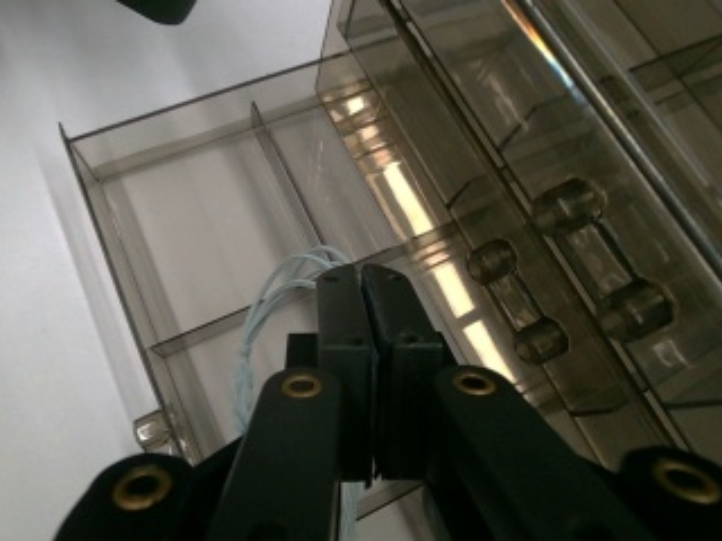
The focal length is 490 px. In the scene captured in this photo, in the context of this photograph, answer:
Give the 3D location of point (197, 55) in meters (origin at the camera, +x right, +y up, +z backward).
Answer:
(-0.070, 0.092, -0.203)

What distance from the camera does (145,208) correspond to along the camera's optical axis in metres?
0.177

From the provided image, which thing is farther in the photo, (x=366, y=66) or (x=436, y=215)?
(x=436, y=215)

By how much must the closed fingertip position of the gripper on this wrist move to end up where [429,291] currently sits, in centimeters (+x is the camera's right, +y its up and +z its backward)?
(2.7, -0.2, -7.8)

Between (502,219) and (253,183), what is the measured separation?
0.098 metres

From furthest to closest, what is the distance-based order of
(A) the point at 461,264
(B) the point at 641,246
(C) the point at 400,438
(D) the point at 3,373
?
(A) the point at 461,264 → (D) the point at 3,373 → (B) the point at 641,246 → (C) the point at 400,438

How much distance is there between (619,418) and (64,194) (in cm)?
19.2

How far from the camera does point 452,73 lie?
134 millimetres

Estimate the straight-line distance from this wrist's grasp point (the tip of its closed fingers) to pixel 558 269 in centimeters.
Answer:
5.3

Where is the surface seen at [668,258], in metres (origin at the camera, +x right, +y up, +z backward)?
(0.060, 0.002, -0.101)

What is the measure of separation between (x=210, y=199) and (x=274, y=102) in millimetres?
52

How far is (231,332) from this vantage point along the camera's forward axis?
17.0 cm

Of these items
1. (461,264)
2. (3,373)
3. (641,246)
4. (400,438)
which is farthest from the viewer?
(461,264)

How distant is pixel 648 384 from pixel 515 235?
0.153 feet

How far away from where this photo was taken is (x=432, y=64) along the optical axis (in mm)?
138

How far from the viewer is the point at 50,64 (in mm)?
187

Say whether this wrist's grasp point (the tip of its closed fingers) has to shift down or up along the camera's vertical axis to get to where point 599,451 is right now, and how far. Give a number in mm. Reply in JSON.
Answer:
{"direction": "down", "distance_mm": 44}

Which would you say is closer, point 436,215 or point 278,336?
point 278,336

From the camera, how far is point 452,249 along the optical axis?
0.197 m

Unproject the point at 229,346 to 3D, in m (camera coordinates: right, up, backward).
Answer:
(-0.047, -0.027, -0.169)

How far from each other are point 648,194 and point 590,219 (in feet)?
0.040

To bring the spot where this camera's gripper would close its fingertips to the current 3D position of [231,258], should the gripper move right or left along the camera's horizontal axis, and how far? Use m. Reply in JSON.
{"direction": "left", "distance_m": 0.047}

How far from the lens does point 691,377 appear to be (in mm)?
108

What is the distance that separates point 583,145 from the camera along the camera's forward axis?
10.9 cm

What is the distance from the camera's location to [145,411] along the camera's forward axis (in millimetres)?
156
